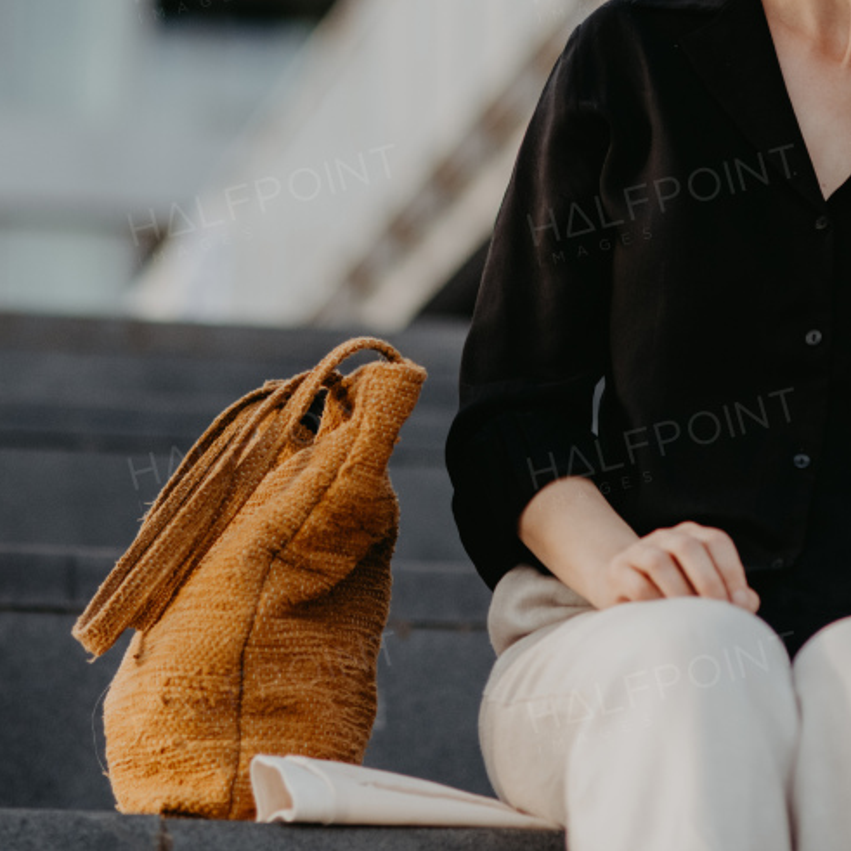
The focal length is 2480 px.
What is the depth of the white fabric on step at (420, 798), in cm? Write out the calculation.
Endpoints: (255, 809), (558, 825)
Real span ≈ 33.0 cm
Span in pixels = √((558 − 255)² + (825 − 809)²) = 303 px
Depth = focal length × real span ÷ span in pixels = 2480 × 33.0 ÷ 303 = 270.1 cm
